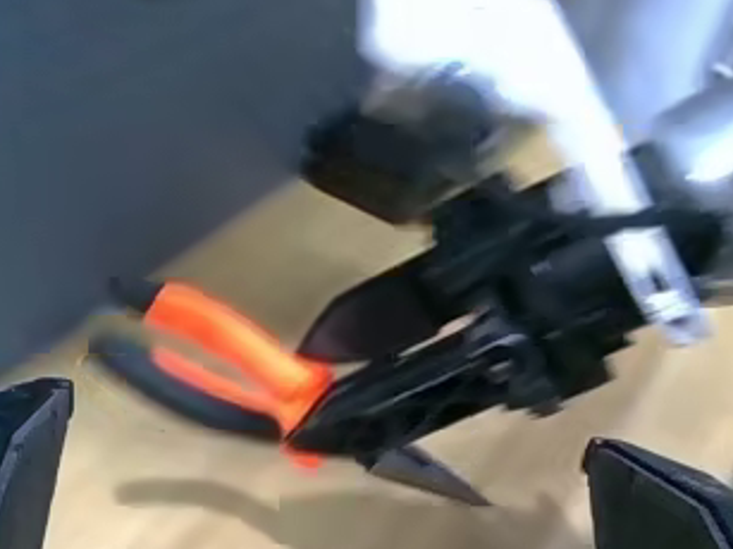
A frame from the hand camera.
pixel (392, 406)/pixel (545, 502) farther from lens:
pixel (545, 502)
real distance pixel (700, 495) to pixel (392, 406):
22.1cm
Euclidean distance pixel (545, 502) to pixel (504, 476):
2.2cm
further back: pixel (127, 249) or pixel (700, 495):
pixel (127, 249)
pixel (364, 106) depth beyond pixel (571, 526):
19.5cm
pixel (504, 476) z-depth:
42.7cm
